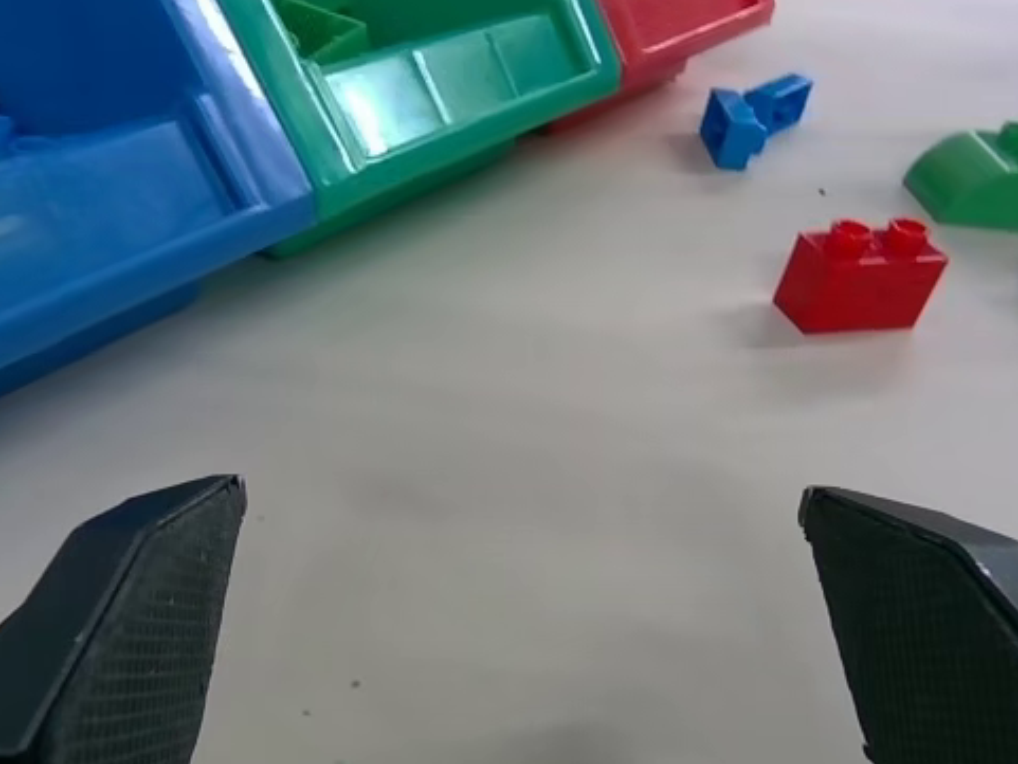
Next: overall length of the red block located at (856, 276). Maybe 36mm.
check: width of the red block located at (856, 276) < 60mm? Yes or no? yes
